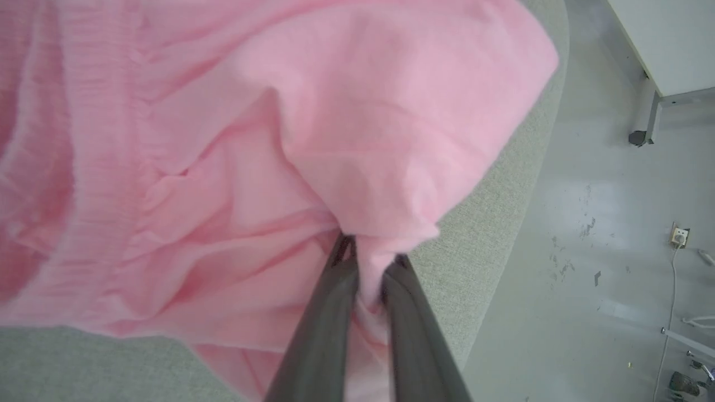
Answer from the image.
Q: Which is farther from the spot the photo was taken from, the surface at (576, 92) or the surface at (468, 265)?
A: surface at (576, 92)
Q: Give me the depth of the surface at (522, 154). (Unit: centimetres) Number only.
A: 23.1
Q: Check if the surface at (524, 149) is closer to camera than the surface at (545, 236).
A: Yes.
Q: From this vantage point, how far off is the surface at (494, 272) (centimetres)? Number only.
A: 22.1
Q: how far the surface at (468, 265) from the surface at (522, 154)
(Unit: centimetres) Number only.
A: 10.5
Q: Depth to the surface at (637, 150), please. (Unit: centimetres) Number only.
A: 93.5
